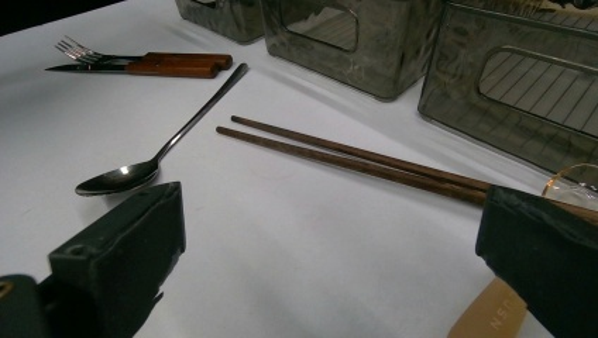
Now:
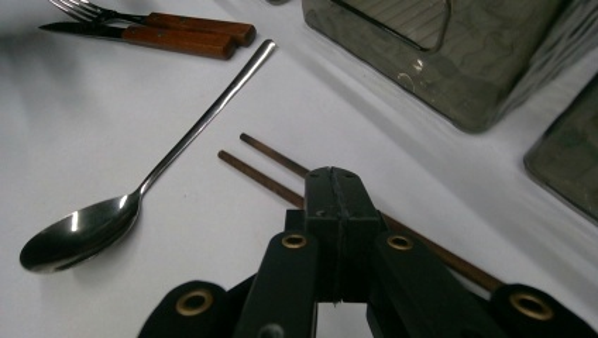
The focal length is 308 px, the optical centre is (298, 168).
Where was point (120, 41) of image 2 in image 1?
[123, 73]
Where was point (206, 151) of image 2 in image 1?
[206, 130]
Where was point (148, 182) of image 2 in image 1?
[163, 151]
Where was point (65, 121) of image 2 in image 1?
[82, 125]
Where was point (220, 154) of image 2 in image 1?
[217, 129]
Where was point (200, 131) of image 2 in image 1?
[199, 119]
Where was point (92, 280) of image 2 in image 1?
hidden
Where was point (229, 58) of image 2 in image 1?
[214, 77]
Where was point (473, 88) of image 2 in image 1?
[380, 69]
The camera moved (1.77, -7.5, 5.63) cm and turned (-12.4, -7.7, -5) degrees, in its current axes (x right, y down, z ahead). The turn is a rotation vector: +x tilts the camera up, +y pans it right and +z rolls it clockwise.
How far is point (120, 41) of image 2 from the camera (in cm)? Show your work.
In image 1: (123, 73)
Lens distortion: small
Corrected for the turn = (123, 73) rotated by (12.4, 7.7, 5) degrees = (172, -11)
Parallax in x = 172 - 120 = 52 px
Pixels from centre = 172 - 298 = -126 px
Depth = (focal length * move right - pixels from centre * move ahead) / parallax = (308 * 1.77 - (-126) * 5.63) / 52 = (545.16 - (-709.38)) / 52 = 1254.54 / 52 = 24.1 cm
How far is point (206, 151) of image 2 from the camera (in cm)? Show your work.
In image 1: (206, 130)
Lens distortion: small
Corrected for the turn = (206, 130) rotated by (12.4, 7.7, 5) degrees = (253, 55)
Parallax in y = 55 - 151 = -96 px
Pixels from centre = 55 - 168 = -113 px
Depth = (focal length * move down - pixels from centre * move ahead) / parallax = (308 * (-7.5) - (-113) * 5.63) / (-96) = (-2310 - (-636.19)) / (-96) = -1673.81 / (-96) = 17.4 cm
